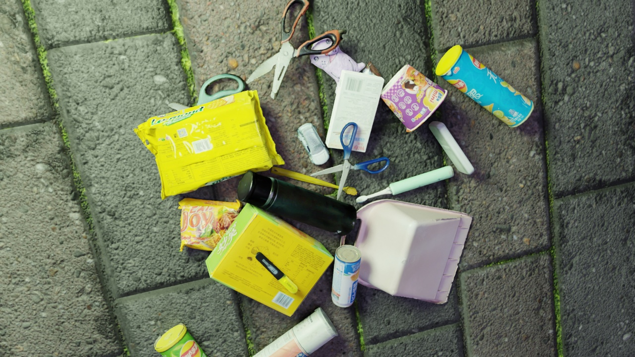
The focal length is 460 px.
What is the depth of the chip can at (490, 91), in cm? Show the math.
Edges: (442, 55), (526, 119)
True size across the line of sight: about 22.1 cm
Size in pixels = sqrt((526 - 442)^2 + (119 - 55)^2) = 106 px
Distance = focal length * true size / size in pixels = 460 * 22.1 / 106 = 95.9 cm
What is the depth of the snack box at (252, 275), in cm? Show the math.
Edges: (222, 235), (312, 287)
True size across the line of sight: about 20.9 cm
Size in pixels = sqrt((312 - 222)^2 + (287 - 235)^2) = 104 px
Distance = focal length * true size / size in pixels = 460 * 20.9 / 104 = 92.4 cm
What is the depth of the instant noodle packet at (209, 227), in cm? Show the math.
Edges: (178, 206), (241, 206)
True size across the line of sight: about 12.7 cm
Size in pixels = 241 - 178 = 63 px
Distance = focal length * true size / size in pixels = 460 * 12.7 / 63 = 92.7 cm
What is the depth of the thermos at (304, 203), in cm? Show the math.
Edges: (238, 184), (355, 224)
True size across the line of sight: about 24.8 cm
Size in pixels = sqrt((355 - 238)^2 + (224 - 184)^2) = 124 px
Distance = focal length * true size / size in pixels = 460 * 24.8 / 124 = 92.0 cm
